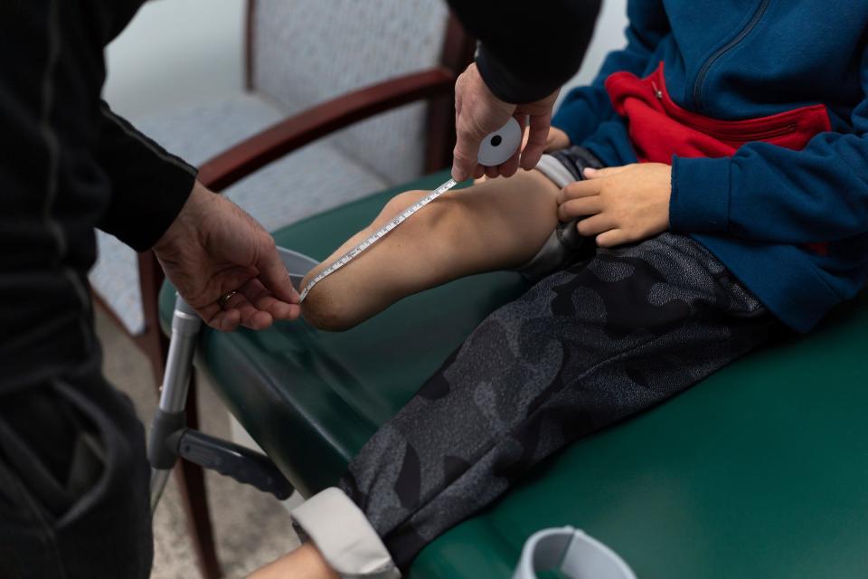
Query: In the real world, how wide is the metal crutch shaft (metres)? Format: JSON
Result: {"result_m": 0.03}
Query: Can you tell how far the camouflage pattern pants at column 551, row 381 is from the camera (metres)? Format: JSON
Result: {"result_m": 1.18}
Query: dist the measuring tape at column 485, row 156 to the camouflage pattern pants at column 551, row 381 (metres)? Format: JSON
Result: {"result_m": 0.22}
